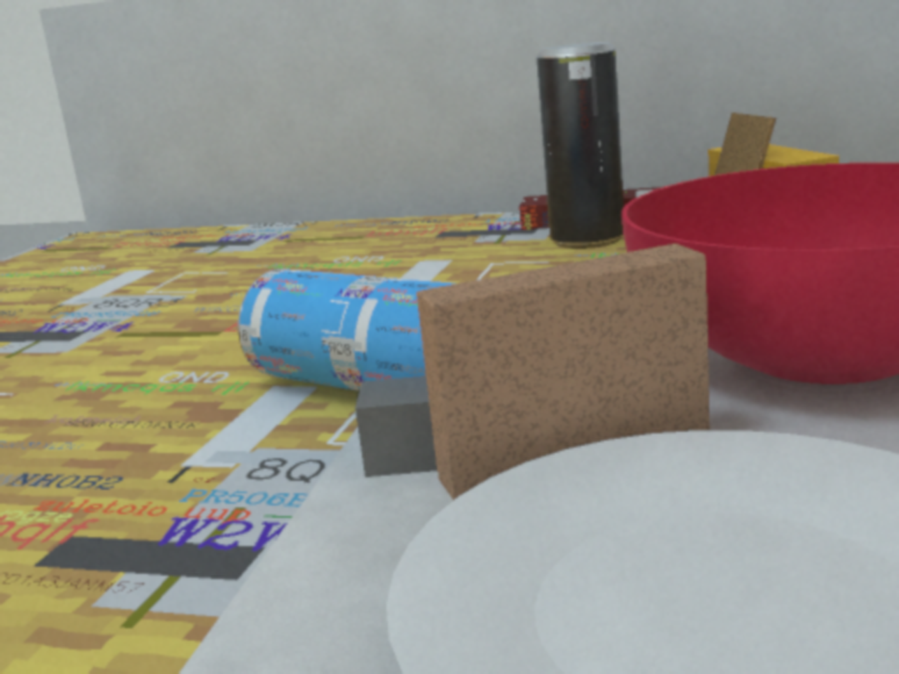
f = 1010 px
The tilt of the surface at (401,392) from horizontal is 0°.
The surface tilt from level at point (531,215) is 89°.
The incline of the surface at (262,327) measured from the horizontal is 74°.
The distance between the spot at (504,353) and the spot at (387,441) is 6.4 cm.
